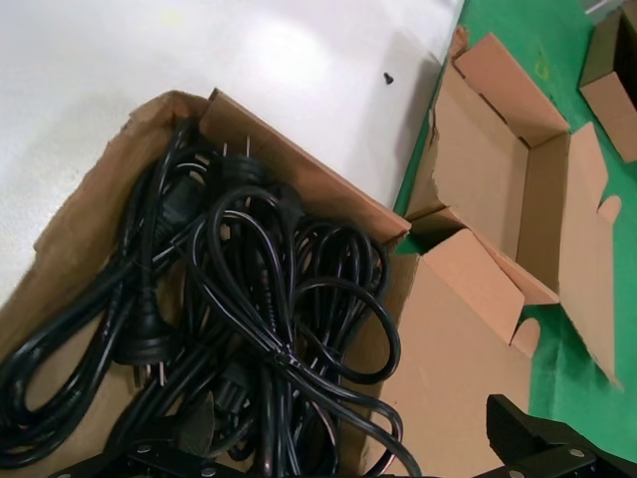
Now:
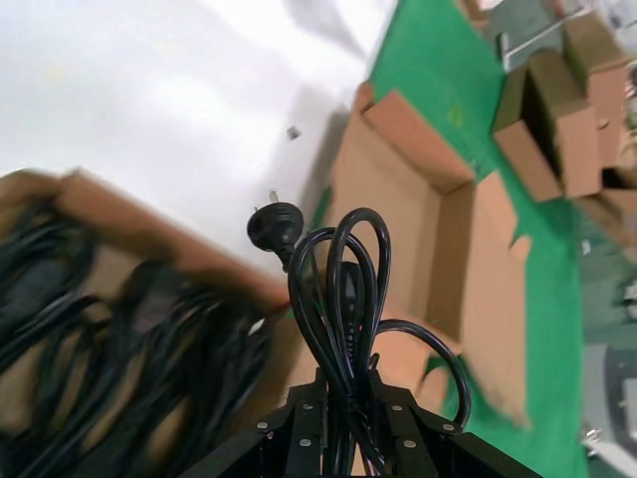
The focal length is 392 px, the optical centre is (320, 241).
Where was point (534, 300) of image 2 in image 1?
[623, 263]
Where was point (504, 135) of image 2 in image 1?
[591, 90]
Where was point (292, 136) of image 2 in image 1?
[388, 81]
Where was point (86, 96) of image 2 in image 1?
[205, 33]
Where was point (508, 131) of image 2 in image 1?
[597, 85]
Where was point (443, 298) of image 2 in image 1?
[536, 249]
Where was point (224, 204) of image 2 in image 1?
[328, 143]
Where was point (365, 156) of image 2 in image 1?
[456, 104]
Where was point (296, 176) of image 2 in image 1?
[391, 121]
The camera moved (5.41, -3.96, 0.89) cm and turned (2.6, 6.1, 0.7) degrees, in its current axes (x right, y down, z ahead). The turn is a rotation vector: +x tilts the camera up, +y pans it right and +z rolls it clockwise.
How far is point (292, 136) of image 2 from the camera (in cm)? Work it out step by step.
In image 1: (388, 81)
Lens distortion: small
Corrected for the turn = (388, 81) rotated by (-2.6, -6.1, -0.7) degrees = (343, 103)
Parallax in x = 343 - 292 = 51 px
Pixels from centre = 343 - 320 = 23 px
Depth = (focal length × move right - pixels from centre × move ahead) / parallax = (392 × 5.41 - 23 × 0.89) / 51 = (2120.72 - 20.47) / 51 = 2100.25 / 51 = 41.2 cm
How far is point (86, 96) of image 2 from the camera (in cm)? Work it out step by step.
In image 1: (205, 33)
Lens distortion: small
Corrected for the turn = (205, 33) rotated by (-2.6, -6.1, -0.7) degrees = (159, 50)
Parallax in x = 159 - 86 = 73 px
Pixels from centre = 159 - 320 = -161 px
Depth = (focal length × move right - pixels from centre × move ahead) / parallax = (392 × 5.41 - (-161) × 0.89) / 73 = (2120.72 - (-143.29)) / 73 = 2264.01 / 73 = 31.0 cm
